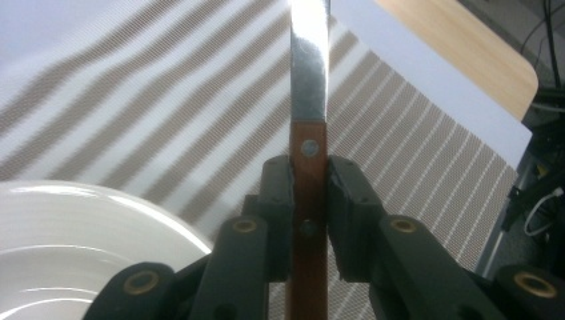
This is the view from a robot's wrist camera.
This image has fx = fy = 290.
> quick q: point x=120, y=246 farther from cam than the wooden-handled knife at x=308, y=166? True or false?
true
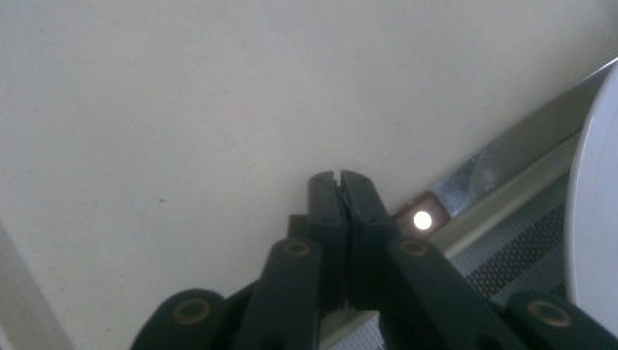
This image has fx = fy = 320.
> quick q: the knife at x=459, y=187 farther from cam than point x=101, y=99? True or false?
false
